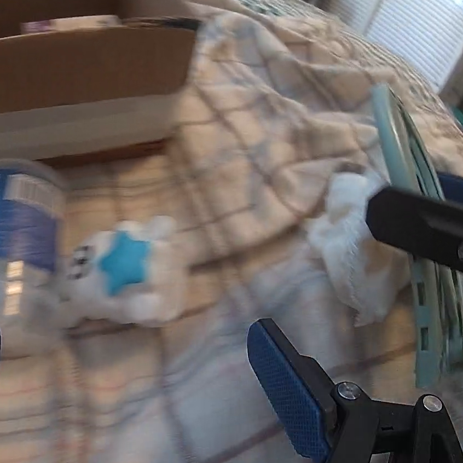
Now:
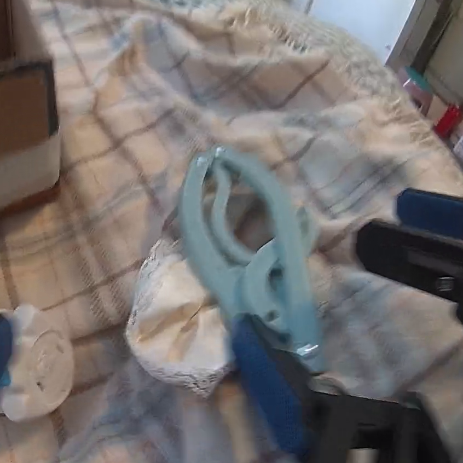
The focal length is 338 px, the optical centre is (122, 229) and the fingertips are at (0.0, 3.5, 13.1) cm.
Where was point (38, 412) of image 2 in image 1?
[163, 317]
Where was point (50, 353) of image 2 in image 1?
[173, 268]
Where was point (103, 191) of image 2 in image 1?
[208, 151]
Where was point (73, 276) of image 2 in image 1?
[182, 215]
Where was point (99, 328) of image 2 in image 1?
[208, 259]
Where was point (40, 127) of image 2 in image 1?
[176, 78]
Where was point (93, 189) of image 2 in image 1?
[198, 148]
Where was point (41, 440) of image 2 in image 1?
[144, 359]
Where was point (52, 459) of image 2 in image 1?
[157, 377]
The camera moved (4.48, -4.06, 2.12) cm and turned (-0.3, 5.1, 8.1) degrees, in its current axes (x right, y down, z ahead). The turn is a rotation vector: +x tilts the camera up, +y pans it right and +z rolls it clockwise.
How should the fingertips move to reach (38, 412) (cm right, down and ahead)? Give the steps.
In image 1: (163, 317)
Lens distortion: too large to triangulate
Depth by eye ≈ 12.3 cm
Right of the camera ≈ -3.5 cm
Down from the camera ≈ 7.6 cm
From the fingertips = (right, down, depth) - fingertips = (-3.5, 7.6, 12.3) - (0.0, 3.5, 13.1) = (-3.5, 4.1, -0.8) cm
Would the fingertips close on that exact spot? no
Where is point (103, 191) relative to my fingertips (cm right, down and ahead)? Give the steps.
In image 1: (208, 151)
Lens distortion: small
Without the rotation = (208, 151) rotated by (0.3, -5.1, -8.1) degrees = (165, 141)
Disparity in x = 165 - 103 = 62 px
Pixels from centre = 165 - 122 = 43 px
Depth = (focal length × move right - pixels from centre × move ahead) / disparity = (338 × 4.48 - 43 × 2.12) / 62 = (1514.24 - 91.16) / 62 = 1423.08 / 62 = 23.0 cm
Right of the camera = (x - centre x) × depth / focal length = (103 - 122) × 23.0 / 338 = -1.3 cm
Down from the camera = (y - centre y) × depth / focal length = (191 - 229) × 23.0 / 338 = -2.6 cm
From the fingertips = (right, down, depth) - fingertips = (-1.3, -2.6, 23.0) - (0.0, 3.5, 13.1) = (-1.3, -6.1, 9.9) cm
Would the fingertips close on that exact spot? no
